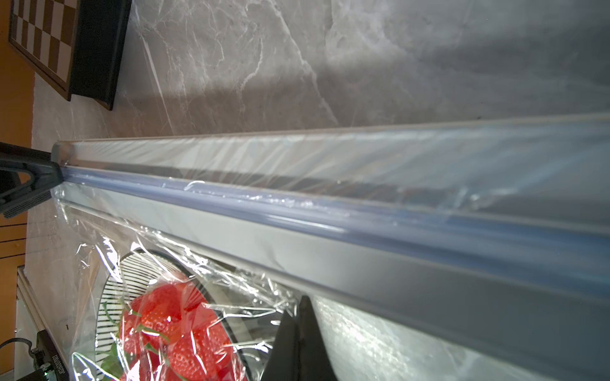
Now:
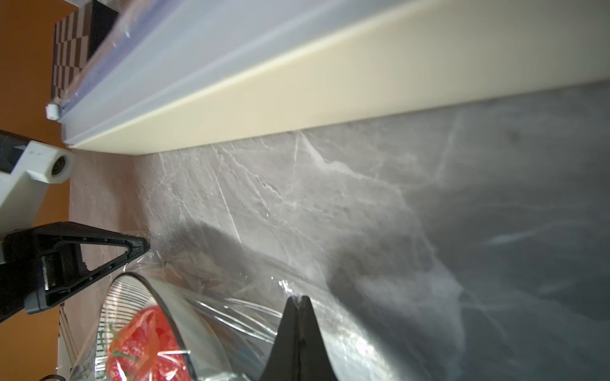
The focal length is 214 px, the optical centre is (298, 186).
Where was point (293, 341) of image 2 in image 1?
on the gripper
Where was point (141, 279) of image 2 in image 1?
[169, 258]
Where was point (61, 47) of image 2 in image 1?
out of view
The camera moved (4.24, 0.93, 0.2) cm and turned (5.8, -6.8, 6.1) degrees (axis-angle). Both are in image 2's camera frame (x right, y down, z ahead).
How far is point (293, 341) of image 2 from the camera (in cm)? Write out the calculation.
In image 1: it moves with the camera, so can't triangulate
Estimated depth ≈ 6.9 cm
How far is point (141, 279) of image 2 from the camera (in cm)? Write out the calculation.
In image 1: (169, 258)
Lens distortion: small
Without the rotation = (169, 258) rotated by (-5.8, 6.8, -6.1) degrees = (206, 290)
Disparity in x = 206 - 141 = 65 px
Pixels from centre = 206 - 298 = -92 px
Depth = (focal length · move right - pixels from centre · move ahead) / disparity = (214 · 4.24 - (-92) · 0.2) / 65 = (907.36 - (-18.4)) / 65 = 925.76 / 65 = 14.2 cm
